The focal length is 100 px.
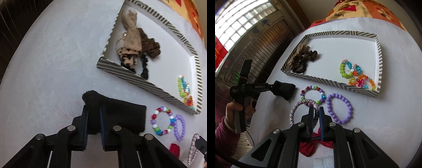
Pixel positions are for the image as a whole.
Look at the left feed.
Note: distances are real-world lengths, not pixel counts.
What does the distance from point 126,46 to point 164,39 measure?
7.52 inches

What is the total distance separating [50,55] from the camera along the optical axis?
0.14 meters

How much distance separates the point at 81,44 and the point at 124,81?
9.5cm

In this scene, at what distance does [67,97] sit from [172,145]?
0.831 feet

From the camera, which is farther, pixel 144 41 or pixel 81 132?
pixel 144 41

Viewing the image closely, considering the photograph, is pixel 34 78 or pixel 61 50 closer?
pixel 34 78

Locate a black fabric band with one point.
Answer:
[120,113]

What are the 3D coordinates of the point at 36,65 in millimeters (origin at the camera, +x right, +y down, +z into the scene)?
(-101, -28, 131)

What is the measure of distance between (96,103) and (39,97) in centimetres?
8.1

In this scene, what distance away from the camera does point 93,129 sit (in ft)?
0.36

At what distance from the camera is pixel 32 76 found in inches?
4.96

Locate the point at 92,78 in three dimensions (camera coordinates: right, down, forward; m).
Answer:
(-0.016, -0.008, 0.156)

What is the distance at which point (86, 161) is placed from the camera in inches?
4.77

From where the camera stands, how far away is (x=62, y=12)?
0.17 m

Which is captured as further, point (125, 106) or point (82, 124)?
point (125, 106)

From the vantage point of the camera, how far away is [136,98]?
0.17 m

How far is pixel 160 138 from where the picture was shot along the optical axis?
17.0 cm

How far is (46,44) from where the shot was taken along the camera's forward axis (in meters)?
0.14
